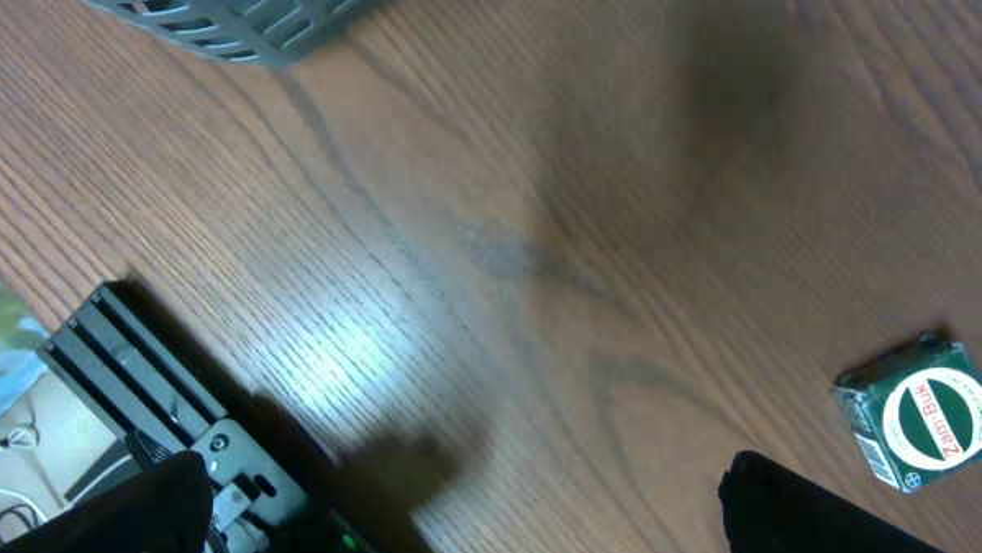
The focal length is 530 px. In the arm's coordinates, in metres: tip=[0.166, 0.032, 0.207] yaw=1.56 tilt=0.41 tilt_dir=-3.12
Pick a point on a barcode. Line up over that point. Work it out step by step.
Barcode: at (871, 448)
Going straight down, the gripper lands at: (465, 333)
Offset right in the image ≈ 0.231 m
Offset up in the image ≈ -0.060 m
Image right, in the arm's axes = (cos(yaw), sin(yaw)) = (cos(1.56), sin(1.56)) = (0.011, 1.000)
Image up, in the arm's axes = (-sin(yaw), cos(yaw)) = (-1.000, 0.011)
Move = offset right × image right + offset up × image up = 0.231 × (0.011, 1.000) + (-0.060) × (-1.000, 0.011) = (0.063, 0.230) m
New position = tip + move = (0.166, 0.032) + (0.063, 0.230) = (0.229, 0.262) m
Distance to move = √(0.063² + 0.230²) = 0.238 m
Lined up before moving (within 0.02 m)? 0.238 ≥ 0.02, so no
